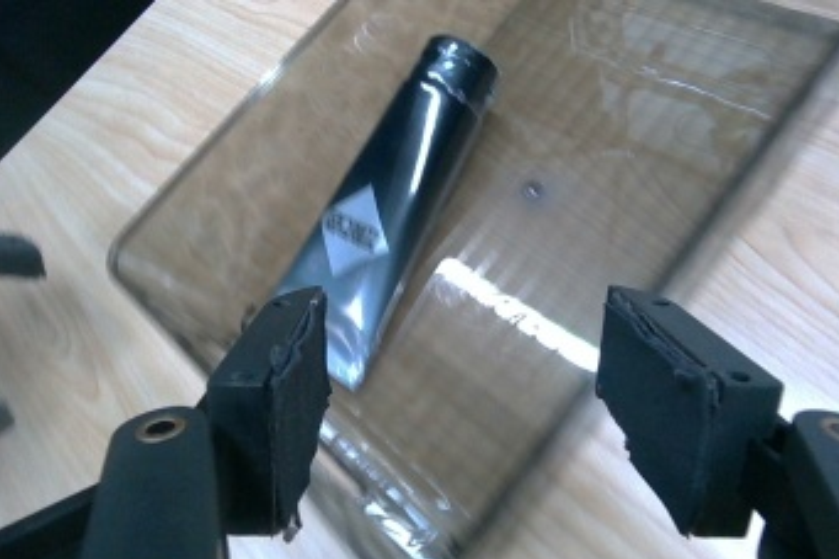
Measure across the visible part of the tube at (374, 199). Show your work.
True size ≈ 3.9 cm
Endpoints: (342, 185), (427, 224)
Size in pixels = √((427 − 342)² + (224 − 185)²) = 94 px
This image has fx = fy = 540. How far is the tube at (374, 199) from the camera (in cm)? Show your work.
Depth = focal length × true size ÷ size in pixels = 540 × 3.9 ÷ 94 = 22.4 cm
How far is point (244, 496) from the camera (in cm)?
7.0
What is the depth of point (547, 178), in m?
0.229
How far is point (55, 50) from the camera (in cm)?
96.5
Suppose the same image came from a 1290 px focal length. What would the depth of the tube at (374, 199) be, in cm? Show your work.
Depth = focal length × true size ÷ size in pixels = 1290 × 3.9 ÷ 94 = 53.5 cm
